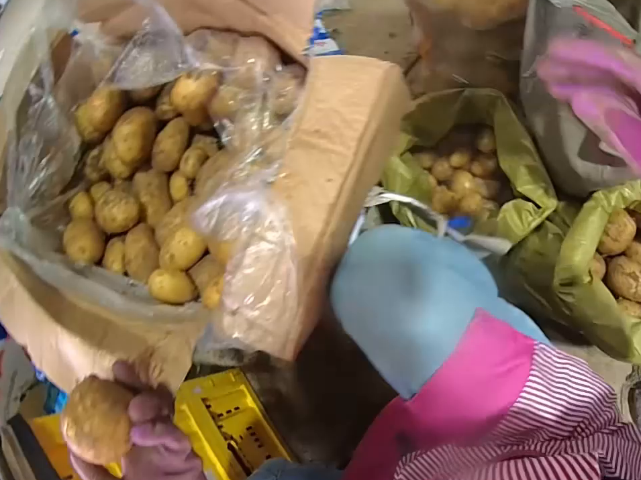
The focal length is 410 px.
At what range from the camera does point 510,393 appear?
1.069 ft

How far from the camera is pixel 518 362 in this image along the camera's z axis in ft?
1.080

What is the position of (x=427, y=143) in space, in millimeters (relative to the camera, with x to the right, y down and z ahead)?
(196, -193, 778)

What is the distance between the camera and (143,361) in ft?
1.151

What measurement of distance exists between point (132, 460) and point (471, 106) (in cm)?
64.7

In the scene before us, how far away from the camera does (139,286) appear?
557 millimetres

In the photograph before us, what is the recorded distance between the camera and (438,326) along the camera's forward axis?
33.0 cm

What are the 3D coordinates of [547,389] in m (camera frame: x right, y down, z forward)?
(0.212, 0.140, 0.327)

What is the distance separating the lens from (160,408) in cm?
29.8

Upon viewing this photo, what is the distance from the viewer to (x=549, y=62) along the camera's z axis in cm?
22.2

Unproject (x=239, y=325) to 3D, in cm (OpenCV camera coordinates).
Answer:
(-7.3, 7.1, 35.3)

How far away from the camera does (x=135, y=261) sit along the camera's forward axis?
0.562m

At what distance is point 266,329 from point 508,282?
0.490m

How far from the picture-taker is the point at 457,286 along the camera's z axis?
0.342 metres
